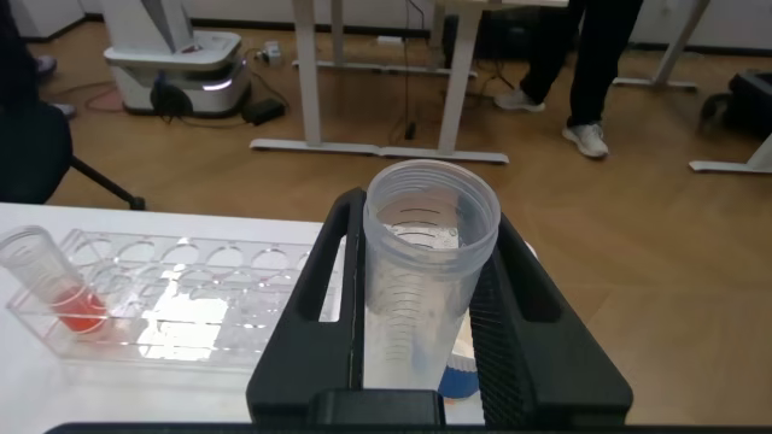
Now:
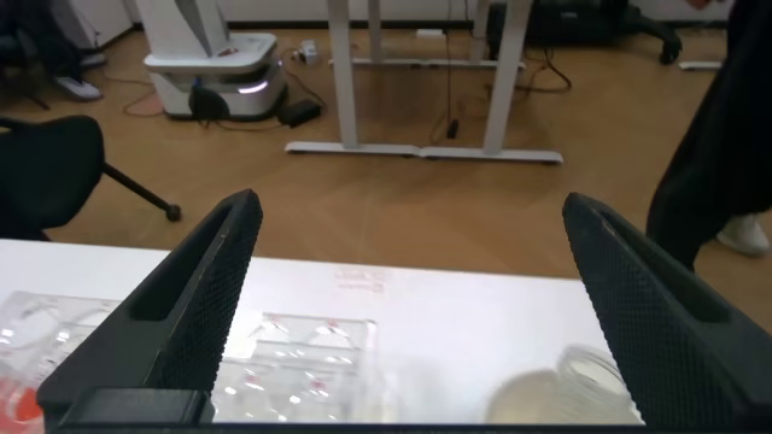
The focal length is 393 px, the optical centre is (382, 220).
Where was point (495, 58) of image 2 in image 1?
[449, 66]
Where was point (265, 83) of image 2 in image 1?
[230, 81]
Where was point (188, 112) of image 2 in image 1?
[150, 107]
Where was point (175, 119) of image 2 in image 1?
[136, 114]
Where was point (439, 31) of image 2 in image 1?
[398, 39]
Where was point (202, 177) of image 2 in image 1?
[166, 171]
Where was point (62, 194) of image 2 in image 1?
[33, 180]
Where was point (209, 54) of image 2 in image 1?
[173, 50]
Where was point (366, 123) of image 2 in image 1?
[329, 123]
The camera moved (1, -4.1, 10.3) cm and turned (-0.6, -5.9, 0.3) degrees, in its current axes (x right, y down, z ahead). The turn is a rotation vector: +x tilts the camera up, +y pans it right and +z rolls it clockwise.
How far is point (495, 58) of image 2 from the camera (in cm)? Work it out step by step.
Same point in image 1: (449, 66)
Lens distortion: small
Without the rotation = (449, 66) rotated by (0.6, 5.9, -0.3) degrees = (491, 57)
Parallax in x = 491 - 495 = -4 px, too small to triangulate
Depth by eye ≈ 236.4 cm
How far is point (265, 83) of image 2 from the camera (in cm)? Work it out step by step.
Same point in image 1: (230, 81)
Lens distortion: small
Without the rotation = (230, 81) rotated by (0.6, 5.9, -0.3) degrees = (274, 82)
Parallax in x = 274 - 265 = 9 px, too small to triangulate
Depth by eye ≈ 188.5 cm
